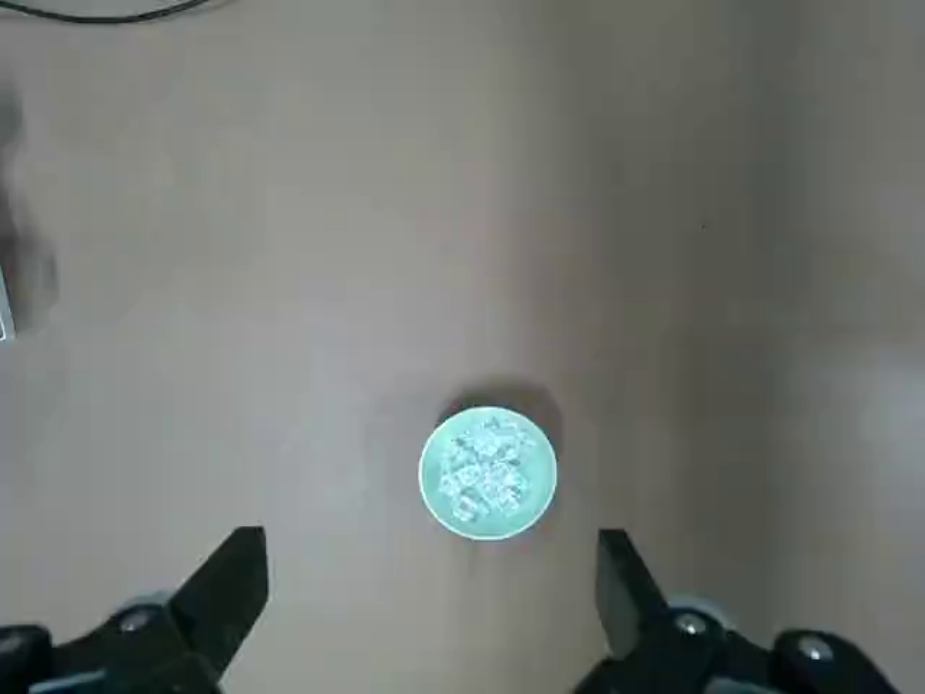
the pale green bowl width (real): 13.5 centimetres
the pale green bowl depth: 57.1 centimetres
